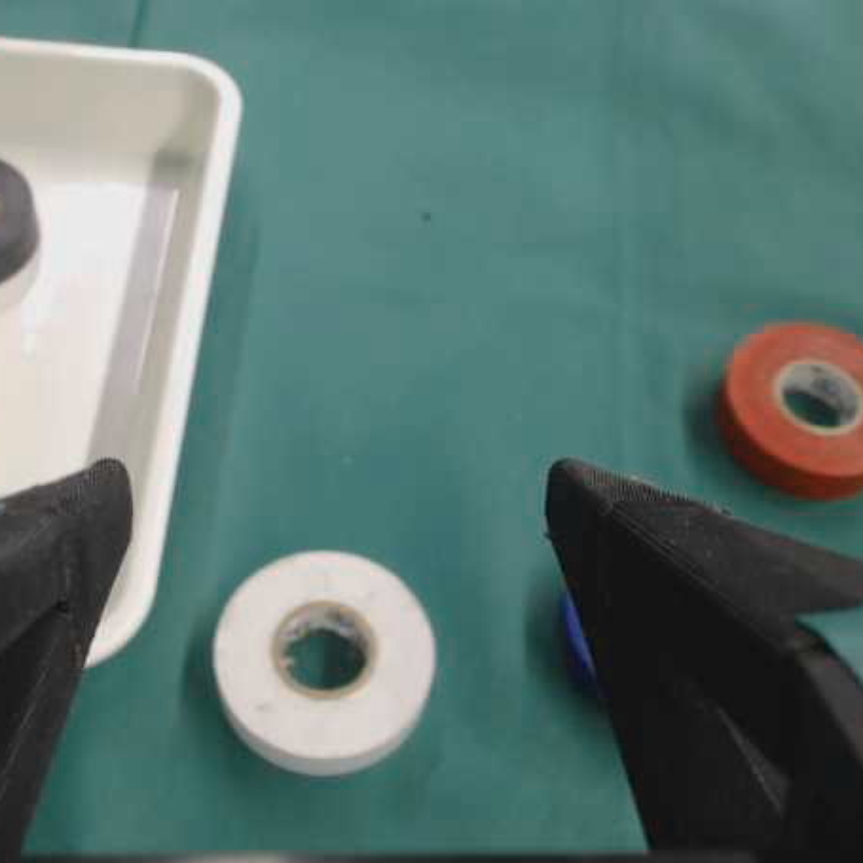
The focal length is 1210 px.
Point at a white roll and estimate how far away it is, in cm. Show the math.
Location: (312, 731)
Opposite edges: (325, 552), (325, 774)
Apparent size = 774 - 552 = 222 px
True size ≈ 7.8 cm
Depth = focal length × true size / apparent size = 1210 × 7.8 / 222 = 42.5 cm
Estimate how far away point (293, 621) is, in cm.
42.2
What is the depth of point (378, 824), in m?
0.402
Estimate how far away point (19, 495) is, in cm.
14.5
